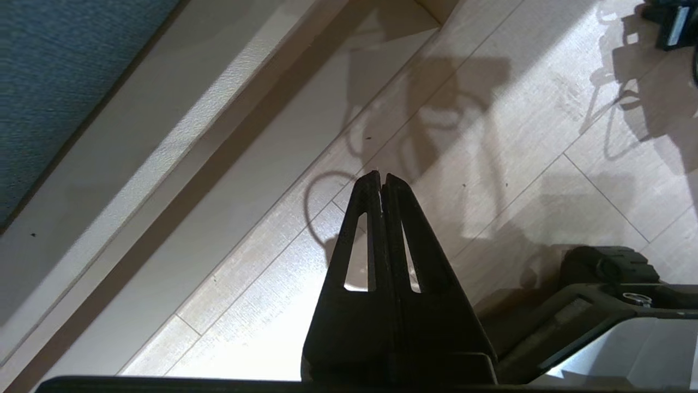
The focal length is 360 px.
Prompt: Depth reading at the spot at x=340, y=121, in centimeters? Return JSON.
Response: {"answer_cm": 44.7}

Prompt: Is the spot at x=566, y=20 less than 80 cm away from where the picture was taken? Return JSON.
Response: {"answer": true}

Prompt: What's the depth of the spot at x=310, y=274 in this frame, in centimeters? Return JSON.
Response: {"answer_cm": 55.4}

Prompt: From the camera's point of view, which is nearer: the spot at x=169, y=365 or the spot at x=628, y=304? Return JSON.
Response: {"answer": "spot at x=628, y=304"}

